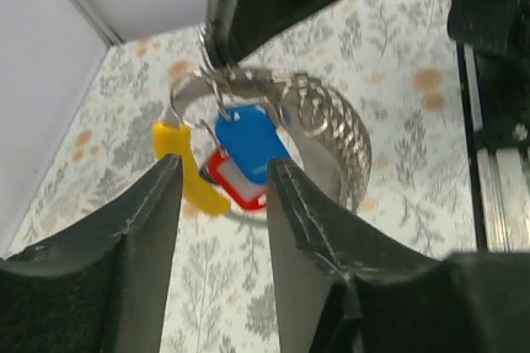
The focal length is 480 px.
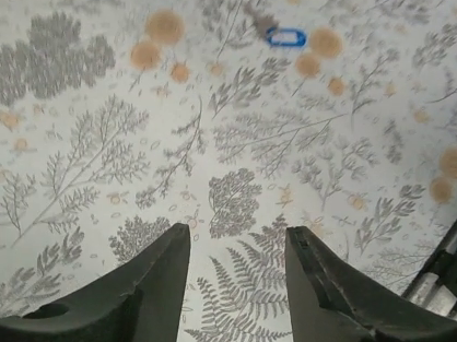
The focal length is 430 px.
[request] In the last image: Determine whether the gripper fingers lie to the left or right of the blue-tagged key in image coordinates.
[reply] Left
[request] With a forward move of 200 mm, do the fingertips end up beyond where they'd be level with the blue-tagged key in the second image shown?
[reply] No
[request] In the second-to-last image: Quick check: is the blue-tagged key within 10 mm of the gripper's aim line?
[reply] No
